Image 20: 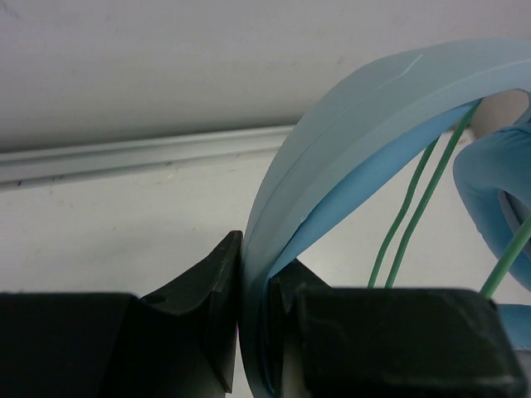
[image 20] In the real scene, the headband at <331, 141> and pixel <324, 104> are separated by 2.5 cm, point to point.
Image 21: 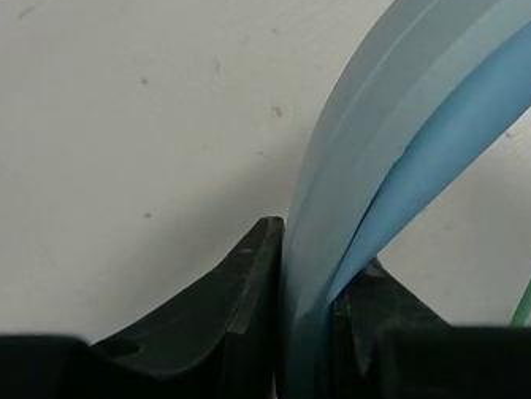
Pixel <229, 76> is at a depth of 37.6 cm.
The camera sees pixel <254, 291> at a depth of 10.0 cm.
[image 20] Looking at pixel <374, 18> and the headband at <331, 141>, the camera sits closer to the headband at <331, 141>.
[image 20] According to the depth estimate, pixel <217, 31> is 36.0 cm from the camera.
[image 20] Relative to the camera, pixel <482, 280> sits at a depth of 63.5 cm.
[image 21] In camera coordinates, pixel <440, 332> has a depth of 3.3 cm.
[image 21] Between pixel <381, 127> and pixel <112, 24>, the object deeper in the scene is pixel <112, 24>.
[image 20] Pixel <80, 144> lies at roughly 48.1 cm from the camera.
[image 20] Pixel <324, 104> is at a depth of 11.2 cm.
